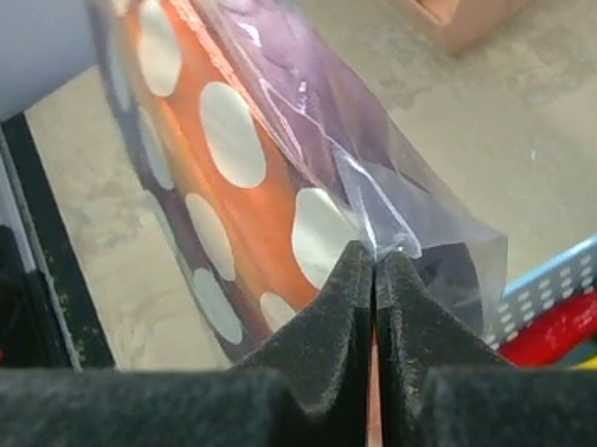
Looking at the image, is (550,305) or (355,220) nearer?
(355,220)

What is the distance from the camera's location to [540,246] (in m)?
0.479

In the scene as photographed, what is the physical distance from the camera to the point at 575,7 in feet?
1.870

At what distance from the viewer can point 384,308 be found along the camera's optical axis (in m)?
0.102

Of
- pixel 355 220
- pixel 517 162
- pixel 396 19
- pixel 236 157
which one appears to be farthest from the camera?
pixel 396 19

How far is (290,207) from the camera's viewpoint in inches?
6.48

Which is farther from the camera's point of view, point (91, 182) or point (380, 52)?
point (91, 182)

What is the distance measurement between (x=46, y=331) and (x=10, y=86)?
1.089 feet

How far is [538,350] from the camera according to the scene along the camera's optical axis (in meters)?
0.412

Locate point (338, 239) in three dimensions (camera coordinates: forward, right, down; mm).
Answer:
(151, 9, 3)

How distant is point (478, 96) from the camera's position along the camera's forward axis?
563 millimetres

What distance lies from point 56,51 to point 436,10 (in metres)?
0.441

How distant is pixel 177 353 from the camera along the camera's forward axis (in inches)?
21.81

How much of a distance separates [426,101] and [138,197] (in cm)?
28.6

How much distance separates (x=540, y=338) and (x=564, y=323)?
0.018m

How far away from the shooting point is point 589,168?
1.617 ft

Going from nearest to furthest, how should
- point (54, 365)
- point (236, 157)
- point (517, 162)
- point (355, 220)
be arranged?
point (355, 220)
point (236, 157)
point (517, 162)
point (54, 365)

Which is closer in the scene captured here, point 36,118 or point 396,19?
point 396,19

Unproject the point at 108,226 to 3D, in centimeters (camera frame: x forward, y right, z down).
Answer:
(64.7, -17.6, 0.1)

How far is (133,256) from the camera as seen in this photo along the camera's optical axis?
618 mm

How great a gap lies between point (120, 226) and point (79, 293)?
6.9cm

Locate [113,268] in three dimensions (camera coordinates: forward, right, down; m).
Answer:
(0.620, -0.164, 0.039)

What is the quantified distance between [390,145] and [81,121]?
0.630m
